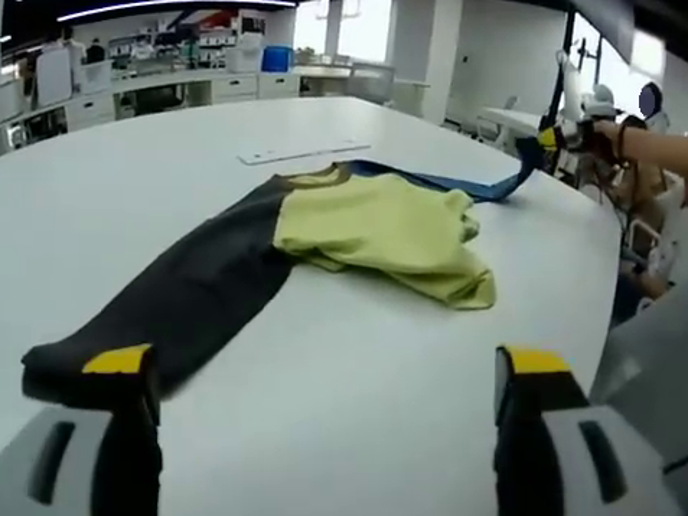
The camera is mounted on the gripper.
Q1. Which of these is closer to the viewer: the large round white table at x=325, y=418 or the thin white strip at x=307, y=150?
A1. The large round white table.

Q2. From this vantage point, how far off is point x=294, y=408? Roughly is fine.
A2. Approx. 19 cm.

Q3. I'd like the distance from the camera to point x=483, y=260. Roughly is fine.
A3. Approx. 35 cm.

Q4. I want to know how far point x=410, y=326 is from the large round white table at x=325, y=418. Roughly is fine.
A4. Approx. 11 cm.

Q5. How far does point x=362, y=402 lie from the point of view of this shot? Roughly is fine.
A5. Approx. 20 cm.

